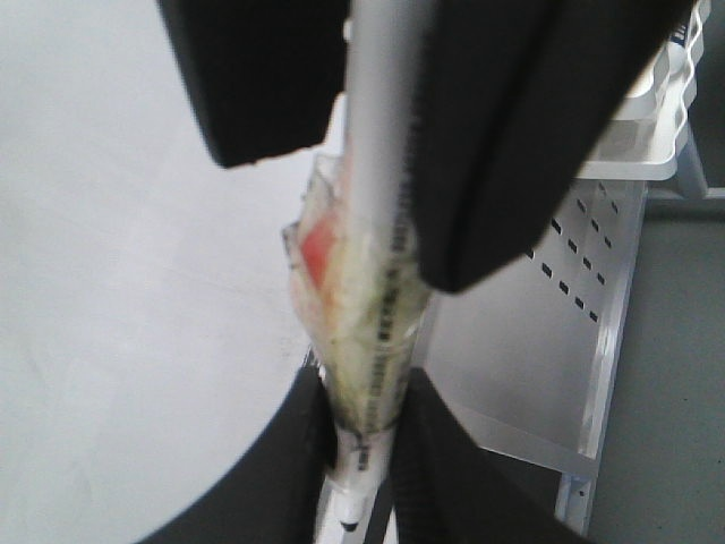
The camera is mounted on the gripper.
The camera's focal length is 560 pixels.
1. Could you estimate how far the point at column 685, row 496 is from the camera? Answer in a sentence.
The z-distance from the camera to the point at column 685, row 496 is 82.8 cm.
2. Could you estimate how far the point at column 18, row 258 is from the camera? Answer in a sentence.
The z-distance from the camera to the point at column 18, row 258 is 15.5 cm.
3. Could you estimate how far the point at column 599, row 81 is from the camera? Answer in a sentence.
The z-distance from the camera to the point at column 599, row 81 is 4.8 cm.
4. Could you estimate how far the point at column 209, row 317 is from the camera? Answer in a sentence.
The z-distance from the camera to the point at column 209, row 317 is 20.3 cm.
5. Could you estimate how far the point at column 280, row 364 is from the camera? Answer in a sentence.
The z-distance from the camera to the point at column 280, row 364 is 23.1 cm.
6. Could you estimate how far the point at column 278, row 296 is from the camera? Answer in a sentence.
The z-distance from the camera to the point at column 278, row 296 is 22.8 cm.
